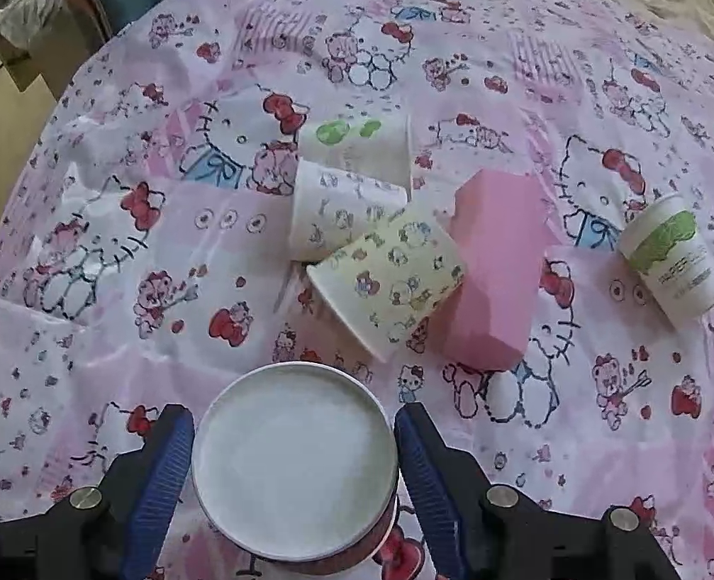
**Depth comparison between the Hello Kitty bedspread at 142,228 and the pink block at 500,271: which is farther?**
the Hello Kitty bedspread

**Using depth, how far is the pink block at 500,271 from the Hello Kitty bedspread at 142,228? (Unit: m)**
0.263 meters

**Tell me the distance from the viewpoint to the red ribbed paper cup at 296,466. (Unit: m)**
0.111 meters

